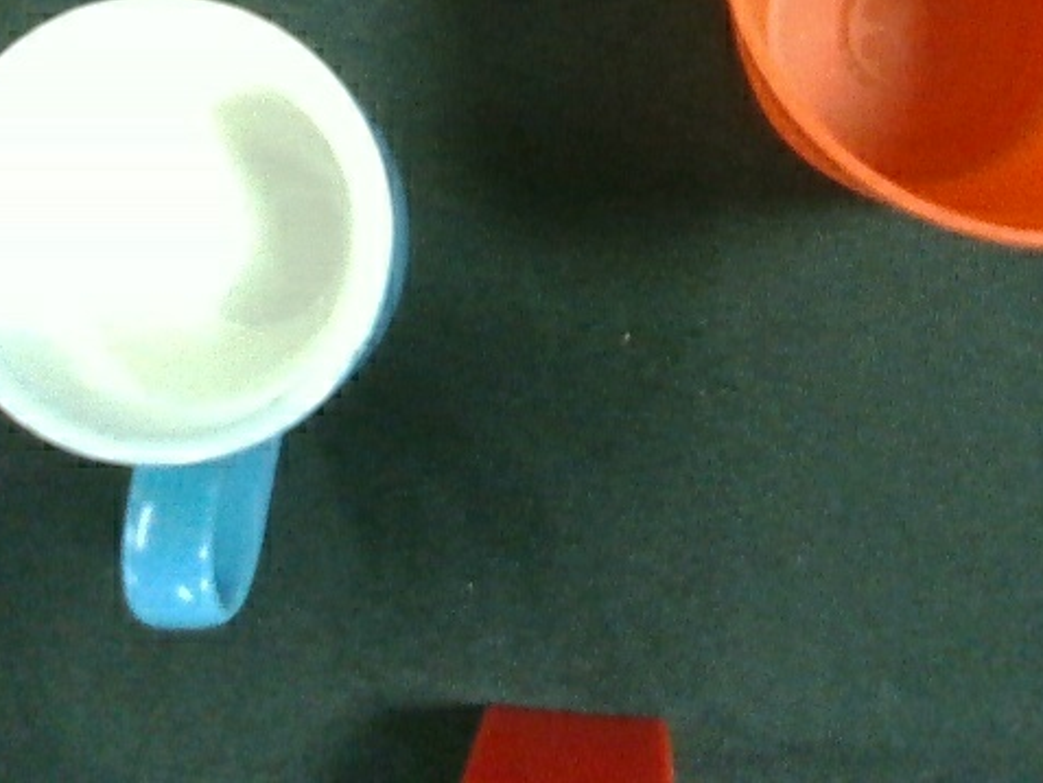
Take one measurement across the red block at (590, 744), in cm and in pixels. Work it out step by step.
True span ≈ 3.2 cm
Endpoints: (475, 744), (670, 744)
Apparent span = 670 - 475 = 195 px
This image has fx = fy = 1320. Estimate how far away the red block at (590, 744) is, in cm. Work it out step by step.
Depth = focal length × true span / apparent span = 1320 × 3.2 / 195 = 21.7 cm
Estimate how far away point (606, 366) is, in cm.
22.9
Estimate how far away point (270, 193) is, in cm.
22.1
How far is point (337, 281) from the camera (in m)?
0.218
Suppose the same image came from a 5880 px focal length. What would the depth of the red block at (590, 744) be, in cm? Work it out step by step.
Depth = focal length × true span / apparent span = 5880 × 3.2 / 195 = 96.5 cm
